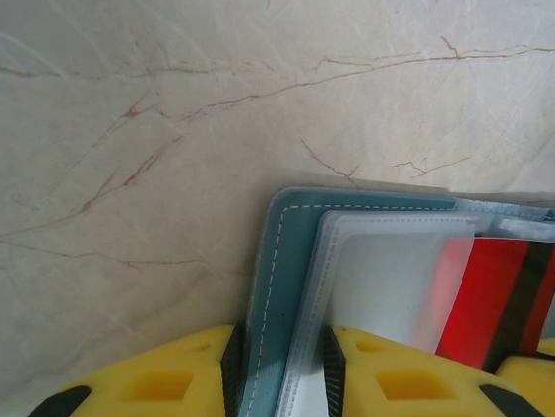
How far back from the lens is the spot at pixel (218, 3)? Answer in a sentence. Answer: I'd estimate 65 mm.
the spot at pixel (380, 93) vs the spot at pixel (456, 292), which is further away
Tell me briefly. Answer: The spot at pixel (456, 292), by depth.
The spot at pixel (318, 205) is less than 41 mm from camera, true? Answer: No
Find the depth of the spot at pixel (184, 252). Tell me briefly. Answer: Depth: 80 mm.
